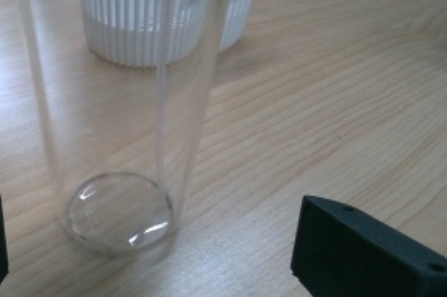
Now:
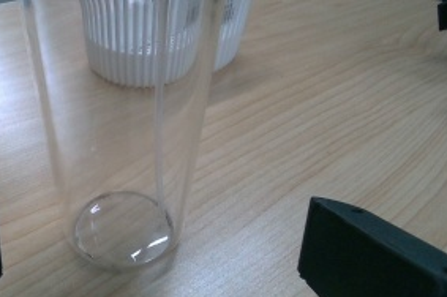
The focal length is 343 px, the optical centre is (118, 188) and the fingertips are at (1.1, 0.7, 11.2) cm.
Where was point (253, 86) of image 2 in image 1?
[259, 68]
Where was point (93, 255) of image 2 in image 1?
[88, 237]
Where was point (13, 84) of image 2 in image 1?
[7, 62]
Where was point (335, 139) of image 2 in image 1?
[345, 123]
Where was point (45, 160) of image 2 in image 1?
[38, 139]
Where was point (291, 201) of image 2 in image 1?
[299, 185]
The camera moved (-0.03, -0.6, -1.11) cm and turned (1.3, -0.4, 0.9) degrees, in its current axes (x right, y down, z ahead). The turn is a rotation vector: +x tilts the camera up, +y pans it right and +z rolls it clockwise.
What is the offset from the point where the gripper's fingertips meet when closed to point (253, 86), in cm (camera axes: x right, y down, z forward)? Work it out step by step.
In image 1: (259, 68)
Lens distortion: small
Corrected for the turn = (259, 68) rotated by (-1.3, 0.4, -0.9) degrees = (259, 74)
Disparity in y = 74 - 86 = -12 px
Pixels from centre = 74 - 188 = -114 px
Depth = (focal length · move down - pixels from centre · move ahead) / disparity = (343 · (-0.6) - (-114) · (-1.11)) / (-12) = (-205.8 - 126.54) / (-12) = -332.34 / (-12) = 27.7 cm
Right of the camera = (x - centre x) · depth / focal length = (253 - 118) · 27.7 / 343 = 10.9 cm
Down from the camera = (y - centre y) · depth / focal length = (86 - 188) · 27.7 / 343 = -8.2 cm
From the fingertips = (right, down, depth) - fingertips = (10.9, -8.2, 27.7) - (1.1, 0.7, 11.2) = (9.8, -8.9, 16.5) cm
Would the fingertips close on that exact spot? no
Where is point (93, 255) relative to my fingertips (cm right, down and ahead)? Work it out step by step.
In image 1: (88, 237)
Lens distortion: small
Corrected for the turn = (88, 237) rotated by (-1.3, 0.4, -0.9) degrees = (91, 245)
Disparity in y = 245 - 255 = -10 px
Pixels from centre = 245 - 188 = 57 px
Depth = (focal length · move down - pixels from centre · move ahead) / disparity = (343 · (-0.6) - 57 · (-1.11)) / (-10) = (-205.8 - (-63.27)) / (-10) = -142.53 / (-10) = 14.3 cm
Right of the camera = (x - centre x) · depth / focal length = (93 - 118) · 14.3 / 343 = -1.0 cm
Down from the camera = (y - centre y) · depth / focal length = (255 - 188) · 14.3 / 343 = 2.8 cm
From the fingertips = (right, down, depth) - fingertips = (-1.0, 2.8, 14.3) - (1.1, 0.7, 11.2) = (-2.1, 2.1, 3.1) cm
Would the fingertips close on that exact spot? no
